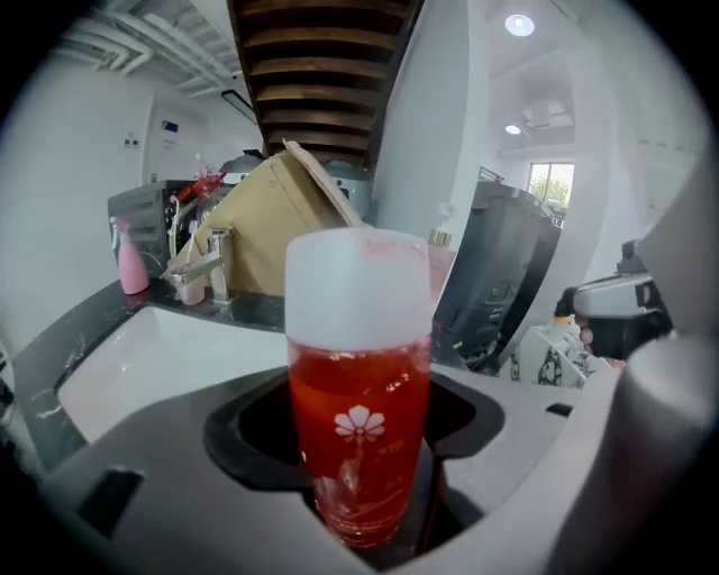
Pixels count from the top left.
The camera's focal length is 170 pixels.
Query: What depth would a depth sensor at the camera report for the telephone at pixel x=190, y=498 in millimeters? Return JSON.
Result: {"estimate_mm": null}
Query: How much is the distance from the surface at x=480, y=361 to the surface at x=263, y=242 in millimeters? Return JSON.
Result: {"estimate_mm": 1260}
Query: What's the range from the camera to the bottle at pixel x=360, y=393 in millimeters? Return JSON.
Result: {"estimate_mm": 67}
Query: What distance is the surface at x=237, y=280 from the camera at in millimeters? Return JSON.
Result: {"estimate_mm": 366}
